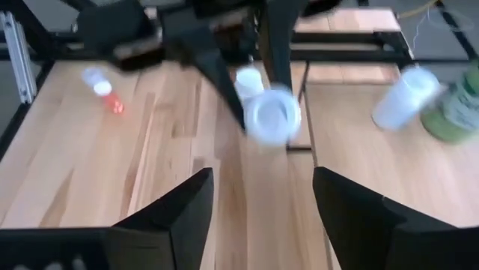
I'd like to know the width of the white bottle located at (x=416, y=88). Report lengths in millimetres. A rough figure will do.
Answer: It measures about 33 millimeters.
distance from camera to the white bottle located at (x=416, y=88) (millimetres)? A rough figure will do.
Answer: About 205 millimeters.
